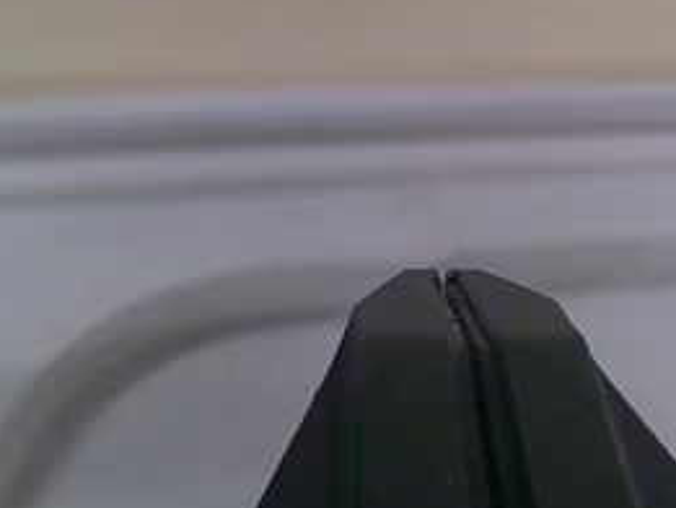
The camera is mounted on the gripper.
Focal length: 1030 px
> Tell me the distance between the camera and pixel (283, 149).
0.122m.
> what is distance of pixel (182, 384) to the camera
0.106m.
> How far apart are pixel (439, 405) and pixel (66, 304) in real space, point to point?
0.051m.
> I want to know how far pixel (439, 405) is from the camera.
0.071m.
> Estimate how far from the lens pixel (628, 498) is.
0.065m.
> How far away does pixel (666, 501) sit from the point where this was shot?
0.066m.
